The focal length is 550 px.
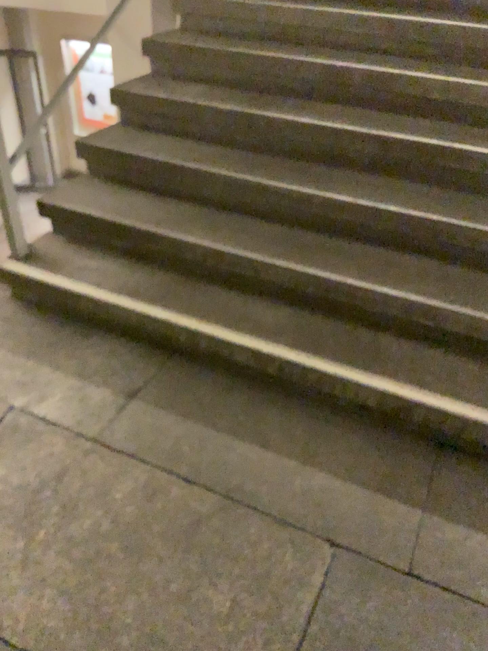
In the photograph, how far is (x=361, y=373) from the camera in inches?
68.9

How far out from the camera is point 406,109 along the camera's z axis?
7.48 ft

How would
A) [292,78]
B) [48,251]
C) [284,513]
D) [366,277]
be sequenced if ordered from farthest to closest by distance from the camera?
[292,78] → [48,251] → [366,277] → [284,513]

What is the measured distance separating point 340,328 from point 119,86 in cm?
161

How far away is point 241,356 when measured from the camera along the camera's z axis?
1.87m

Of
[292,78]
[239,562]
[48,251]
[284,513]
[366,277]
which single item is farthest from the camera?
[292,78]

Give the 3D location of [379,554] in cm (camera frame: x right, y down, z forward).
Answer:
(35, 61, 141)

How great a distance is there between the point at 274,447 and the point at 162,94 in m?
1.72

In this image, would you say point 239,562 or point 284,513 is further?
point 284,513

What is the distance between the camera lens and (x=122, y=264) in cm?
224

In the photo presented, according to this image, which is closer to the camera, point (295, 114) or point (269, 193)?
point (269, 193)

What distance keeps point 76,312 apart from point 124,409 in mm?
558

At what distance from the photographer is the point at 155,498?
1.52m

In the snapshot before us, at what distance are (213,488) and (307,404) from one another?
0.46 m

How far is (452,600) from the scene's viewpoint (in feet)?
4.35

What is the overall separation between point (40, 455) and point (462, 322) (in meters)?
1.38

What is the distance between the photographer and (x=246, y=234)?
2.13 meters

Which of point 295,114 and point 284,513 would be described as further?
point 295,114

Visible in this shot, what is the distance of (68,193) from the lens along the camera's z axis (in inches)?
92.5

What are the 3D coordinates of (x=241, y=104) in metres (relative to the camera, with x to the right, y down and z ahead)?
(-0.01, -0.94, 2.42)

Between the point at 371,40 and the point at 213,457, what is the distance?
198 cm

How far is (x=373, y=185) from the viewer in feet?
7.04

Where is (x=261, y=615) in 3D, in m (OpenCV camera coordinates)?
(0.04, 0.69, 1.28)
